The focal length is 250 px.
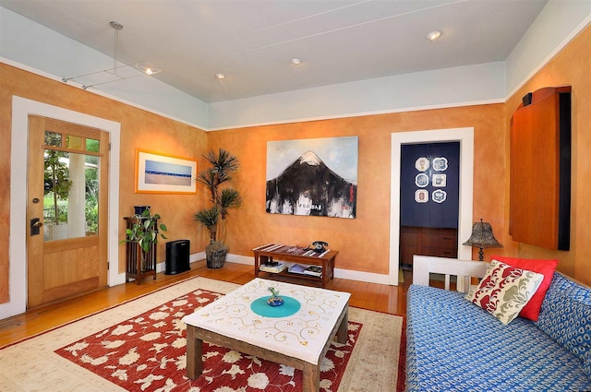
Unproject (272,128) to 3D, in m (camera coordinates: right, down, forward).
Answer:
(-0.41, -1.22, 4.54)

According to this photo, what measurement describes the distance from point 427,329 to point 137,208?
382cm

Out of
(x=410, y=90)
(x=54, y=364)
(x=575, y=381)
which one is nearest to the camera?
(x=575, y=381)

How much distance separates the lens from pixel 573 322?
1402 mm

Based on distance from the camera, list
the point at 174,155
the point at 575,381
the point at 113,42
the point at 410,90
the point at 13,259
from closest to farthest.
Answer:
the point at 575,381 → the point at 13,259 → the point at 113,42 → the point at 410,90 → the point at 174,155

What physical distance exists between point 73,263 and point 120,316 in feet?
3.81

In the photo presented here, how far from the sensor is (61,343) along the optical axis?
2.12 meters

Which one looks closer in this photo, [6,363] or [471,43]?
[6,363]

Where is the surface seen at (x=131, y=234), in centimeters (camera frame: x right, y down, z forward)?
(-225, 53, 344)

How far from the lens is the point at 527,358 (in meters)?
1.38

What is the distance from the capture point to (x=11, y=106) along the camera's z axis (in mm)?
2574

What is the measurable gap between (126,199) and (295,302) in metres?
3.08

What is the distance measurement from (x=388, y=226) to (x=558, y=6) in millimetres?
2788

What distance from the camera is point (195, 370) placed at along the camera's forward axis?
1.75m

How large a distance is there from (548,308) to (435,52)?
2.93 m

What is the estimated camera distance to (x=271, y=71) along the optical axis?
372cm

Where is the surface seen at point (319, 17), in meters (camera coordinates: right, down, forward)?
(0.24, -1.83, 2.56)

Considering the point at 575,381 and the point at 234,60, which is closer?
the point at 575,381

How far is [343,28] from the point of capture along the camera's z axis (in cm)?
272

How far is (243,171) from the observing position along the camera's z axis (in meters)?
4.77

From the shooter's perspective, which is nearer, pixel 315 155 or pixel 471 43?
pixel 471 43

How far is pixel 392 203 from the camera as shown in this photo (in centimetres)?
375

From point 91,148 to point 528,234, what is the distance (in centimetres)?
509
